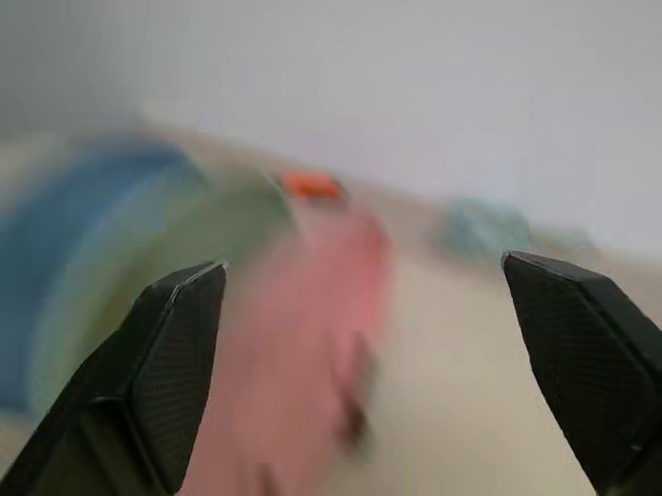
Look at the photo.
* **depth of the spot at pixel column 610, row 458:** 65 millimetres
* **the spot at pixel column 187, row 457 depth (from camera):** 75 millimetres
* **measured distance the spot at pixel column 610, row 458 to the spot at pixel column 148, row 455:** 73 millimetres
